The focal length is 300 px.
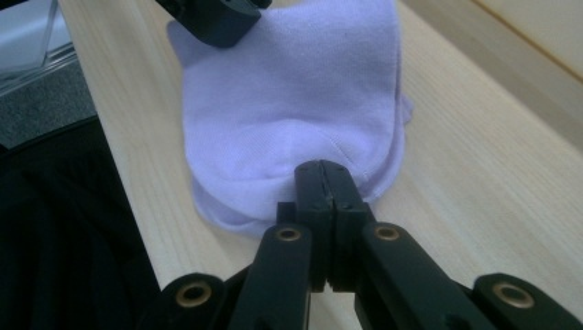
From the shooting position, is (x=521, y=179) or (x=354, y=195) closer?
(x=354, y=195)

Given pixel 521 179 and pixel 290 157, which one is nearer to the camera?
pixel 290 157

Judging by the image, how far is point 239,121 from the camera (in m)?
0.11

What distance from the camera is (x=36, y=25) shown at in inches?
38.53

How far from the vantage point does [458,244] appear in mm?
116

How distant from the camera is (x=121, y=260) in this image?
0.22 meters

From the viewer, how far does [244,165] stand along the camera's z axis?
100 millimetres

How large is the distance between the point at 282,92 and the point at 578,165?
12.8 cm

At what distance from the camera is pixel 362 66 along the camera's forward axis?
0.10m

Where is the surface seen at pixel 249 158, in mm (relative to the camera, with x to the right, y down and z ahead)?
(-14, -2, 100)

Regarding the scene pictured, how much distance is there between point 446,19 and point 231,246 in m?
0.16

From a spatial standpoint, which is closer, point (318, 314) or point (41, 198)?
point (318, 314)

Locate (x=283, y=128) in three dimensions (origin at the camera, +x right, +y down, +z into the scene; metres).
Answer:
(-0.002, -0.013, 0.102)

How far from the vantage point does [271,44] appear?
0.329 feet

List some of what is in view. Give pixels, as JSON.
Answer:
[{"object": "cloth", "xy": [296, 88]}]

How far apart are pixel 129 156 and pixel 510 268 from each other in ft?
0.55

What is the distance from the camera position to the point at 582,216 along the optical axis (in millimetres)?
116

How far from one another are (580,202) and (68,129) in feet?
1.47
